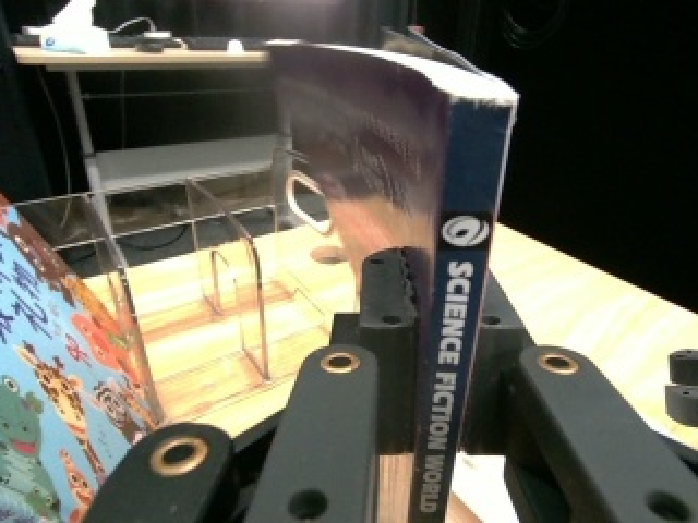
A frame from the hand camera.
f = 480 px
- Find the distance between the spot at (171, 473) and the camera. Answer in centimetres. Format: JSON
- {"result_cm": 5.5}
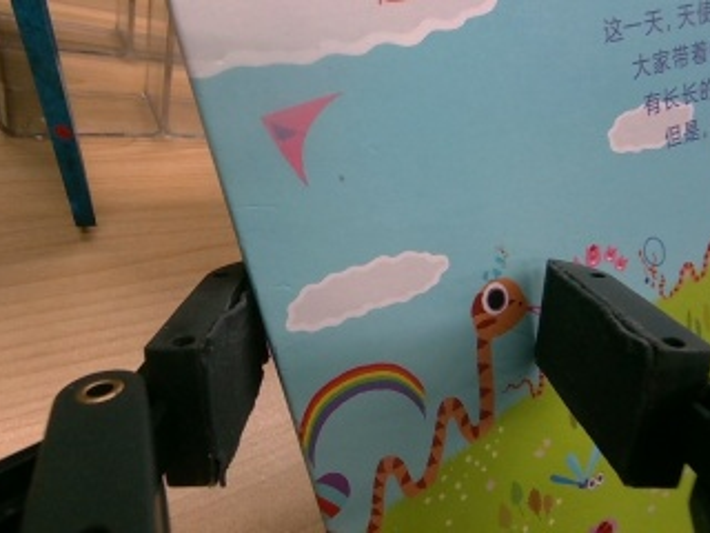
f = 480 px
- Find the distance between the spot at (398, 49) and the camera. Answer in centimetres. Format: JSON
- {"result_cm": 7.9}
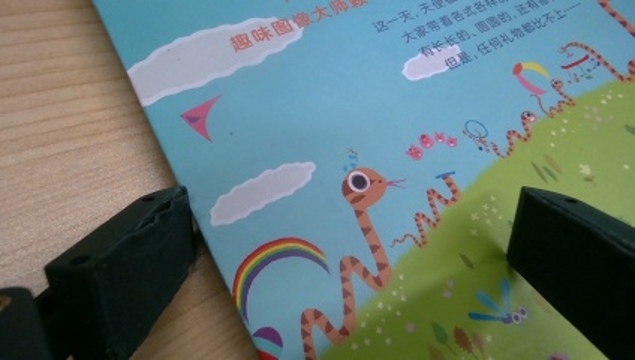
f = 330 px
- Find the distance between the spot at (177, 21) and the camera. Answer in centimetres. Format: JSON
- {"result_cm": 10.1}
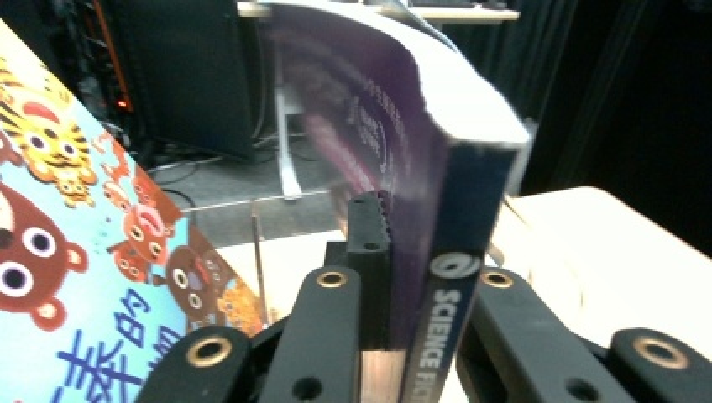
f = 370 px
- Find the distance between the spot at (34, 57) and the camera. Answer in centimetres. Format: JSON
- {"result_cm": 16.8}
